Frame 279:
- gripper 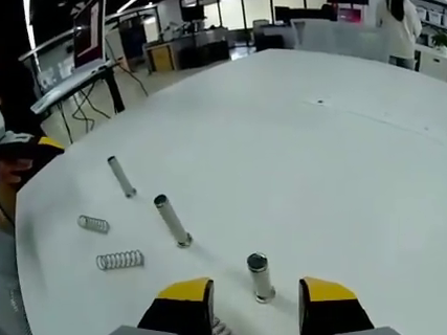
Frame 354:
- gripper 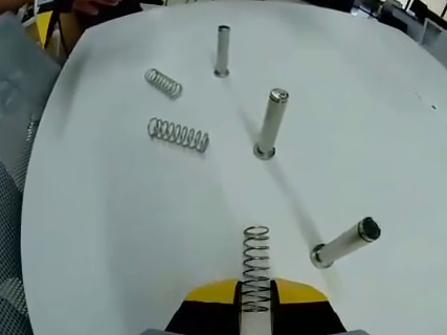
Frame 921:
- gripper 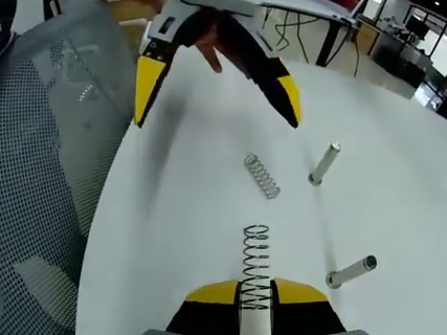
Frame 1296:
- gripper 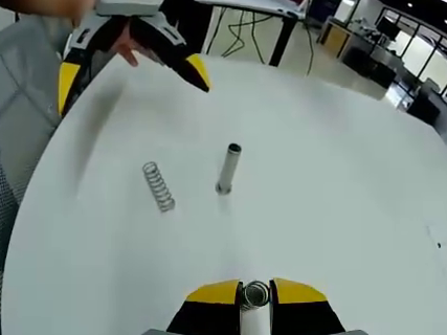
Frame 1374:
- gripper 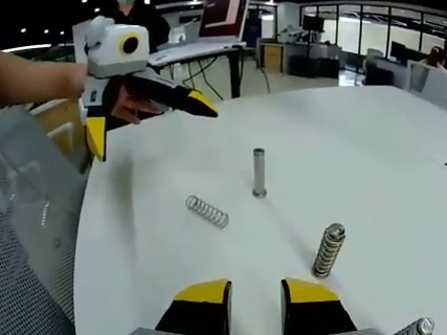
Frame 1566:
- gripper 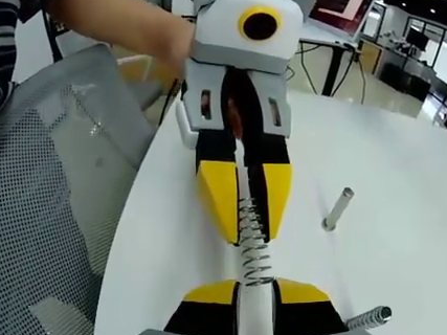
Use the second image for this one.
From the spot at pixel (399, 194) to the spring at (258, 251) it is 13.9 cm.
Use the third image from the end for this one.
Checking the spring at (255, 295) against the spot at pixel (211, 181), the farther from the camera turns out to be the spot at pixel (211, 181).
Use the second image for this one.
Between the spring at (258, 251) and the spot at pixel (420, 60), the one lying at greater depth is the spot at pixel (420, 60).
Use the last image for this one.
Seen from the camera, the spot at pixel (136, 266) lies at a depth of 18.5 cm.
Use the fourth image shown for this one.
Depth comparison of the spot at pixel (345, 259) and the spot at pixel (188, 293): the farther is the spot at pixel (345, 259).
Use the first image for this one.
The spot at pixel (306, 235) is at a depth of 18.1 cm.
